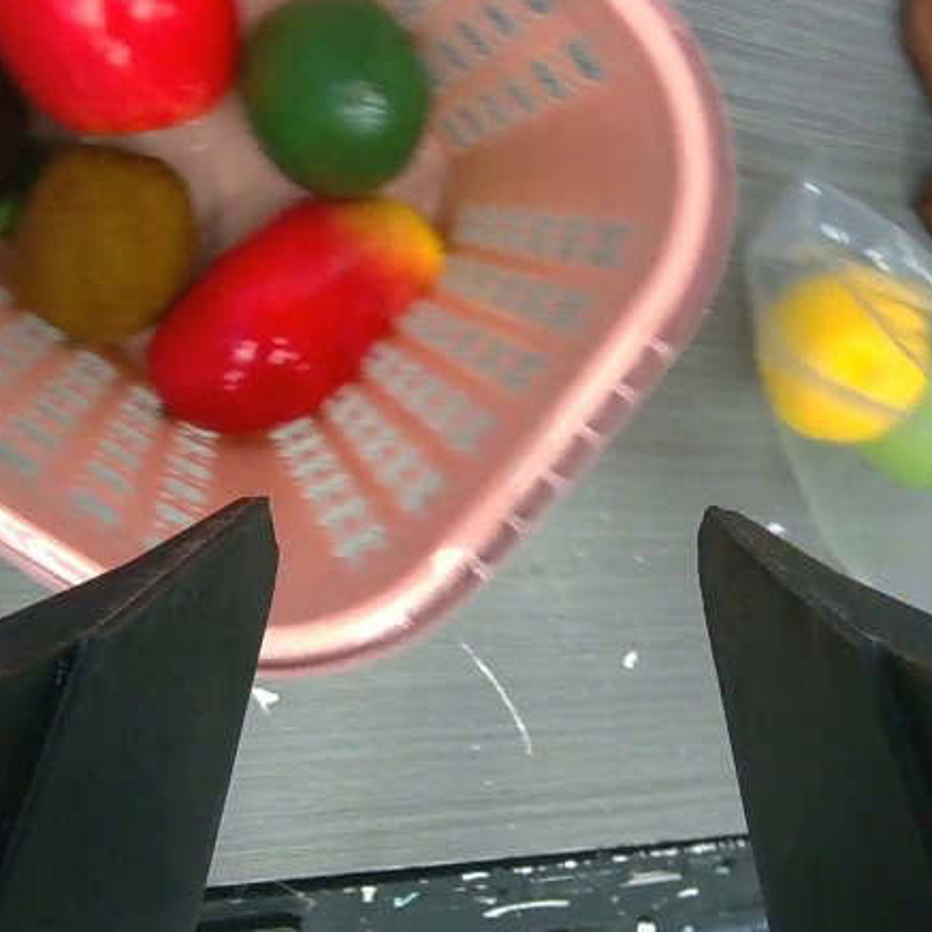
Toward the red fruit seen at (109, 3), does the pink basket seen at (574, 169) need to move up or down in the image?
up

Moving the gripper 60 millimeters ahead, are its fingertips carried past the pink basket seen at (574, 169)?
No.

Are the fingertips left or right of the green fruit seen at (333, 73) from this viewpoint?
right

